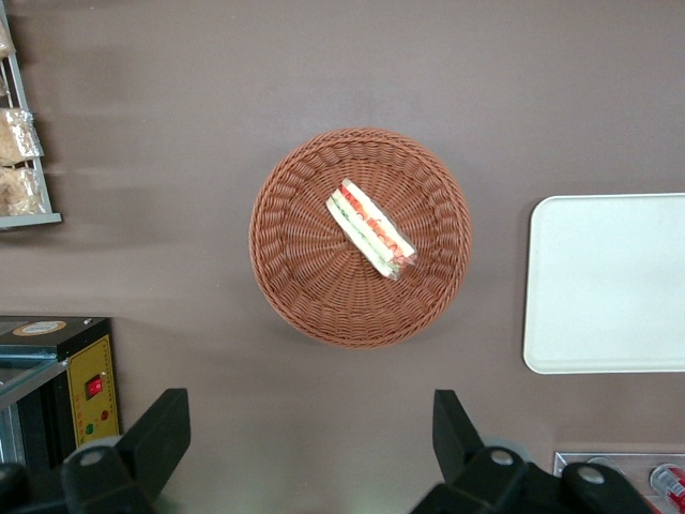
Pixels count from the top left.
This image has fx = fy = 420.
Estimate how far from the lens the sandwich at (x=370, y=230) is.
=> 50.2 cm.
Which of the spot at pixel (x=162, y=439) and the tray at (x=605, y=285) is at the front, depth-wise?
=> The spot at pixel (x=162, y=439).
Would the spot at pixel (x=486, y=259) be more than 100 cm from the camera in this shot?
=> No.
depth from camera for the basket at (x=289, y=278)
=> 59.5 cm.
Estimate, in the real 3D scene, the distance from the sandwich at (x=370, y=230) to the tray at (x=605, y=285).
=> 37.0 cm.
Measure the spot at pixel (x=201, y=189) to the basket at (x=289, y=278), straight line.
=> 18.1 cm.
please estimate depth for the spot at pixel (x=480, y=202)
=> 58.8 cm.
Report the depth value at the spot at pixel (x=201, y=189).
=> 59.5 cm.
